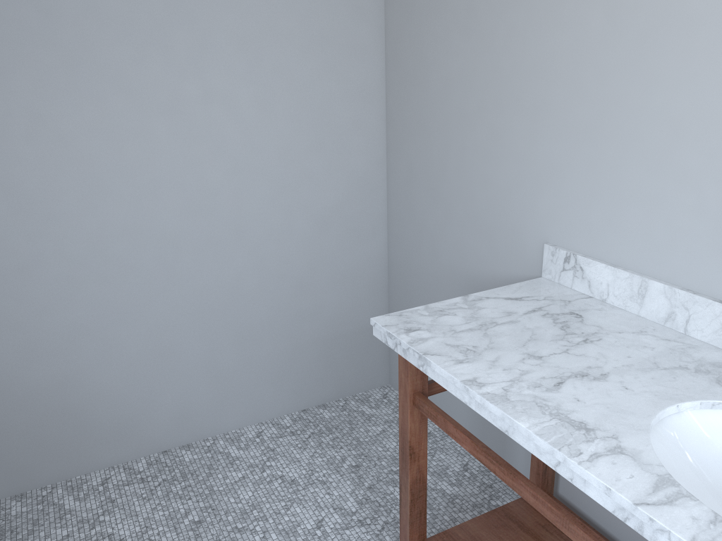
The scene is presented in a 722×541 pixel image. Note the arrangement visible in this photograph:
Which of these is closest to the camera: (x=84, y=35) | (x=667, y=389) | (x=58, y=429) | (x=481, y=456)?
(x=667, y=389)

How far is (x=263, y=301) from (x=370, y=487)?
0.87 m

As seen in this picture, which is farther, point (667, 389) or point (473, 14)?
point (473, 14)

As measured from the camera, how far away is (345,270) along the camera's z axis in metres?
2.80

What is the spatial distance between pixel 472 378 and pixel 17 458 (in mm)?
1875

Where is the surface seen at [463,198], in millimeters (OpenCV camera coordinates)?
(376, -265, 2294)

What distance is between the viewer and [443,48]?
2241 mm

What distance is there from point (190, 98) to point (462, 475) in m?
1.75

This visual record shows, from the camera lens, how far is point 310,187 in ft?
8.55

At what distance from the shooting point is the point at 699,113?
4.72ft

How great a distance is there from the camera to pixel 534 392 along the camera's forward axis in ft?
4.31

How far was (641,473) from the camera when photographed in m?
1.05

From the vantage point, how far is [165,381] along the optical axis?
254 cm

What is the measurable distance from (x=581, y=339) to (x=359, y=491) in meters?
1.18

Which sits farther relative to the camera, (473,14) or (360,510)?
(360,510)

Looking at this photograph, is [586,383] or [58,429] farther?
[58,429]

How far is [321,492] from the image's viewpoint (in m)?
2.35

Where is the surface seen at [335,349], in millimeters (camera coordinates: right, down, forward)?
(-119, 363, 2891)

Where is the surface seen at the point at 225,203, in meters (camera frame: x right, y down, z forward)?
(-0.53, -0.26, 2.45)

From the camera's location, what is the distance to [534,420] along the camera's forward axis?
1211mm

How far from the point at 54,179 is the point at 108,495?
1189 millimetres

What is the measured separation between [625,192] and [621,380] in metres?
0.56

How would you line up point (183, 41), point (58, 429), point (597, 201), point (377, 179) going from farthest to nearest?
point (377, 179)
point (58, 429)
point (183, 41)
point (597, 201)
